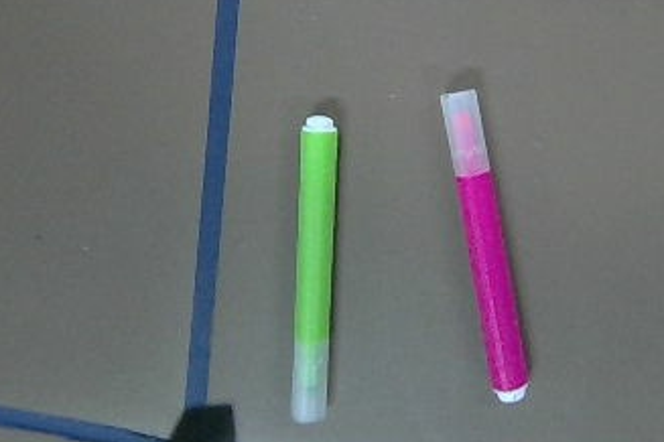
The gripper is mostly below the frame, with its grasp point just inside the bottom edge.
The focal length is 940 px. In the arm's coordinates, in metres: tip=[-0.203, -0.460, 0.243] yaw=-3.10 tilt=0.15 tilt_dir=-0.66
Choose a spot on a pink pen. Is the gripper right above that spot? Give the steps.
Pink pen: pixel (480, 205)
Going straight down, the gripper lands at: (537, 209)
Gap right in the image ~ -0.024 m
Gap up in the image ~ 0.004 m
Image right, in the arm's axes = (cos(yaw), sin(yaw)) = (cos(-3.10), sin(-3.10)) = (-0.999, -0.042)
Image up, in the arm's axes = (-sin(yaw), cos(yaw)) = (0.042, -0.999)
Move = gap right * image right + gap up * image up = -0.024 * (-0.999, -0.042) + 0.004 * (0.042, -0.999) = (0.024, -0.003) m
New position = tip + move = (-0.203, -0.460) + (0.024, -0.003) = (-0.179, -0.463) m
Length of the move = sqrt(0.024**2 + (-0.003)**2) = 0.024 m
Lined up (within 0.02 m)? 0.024 >= 0.02, so no
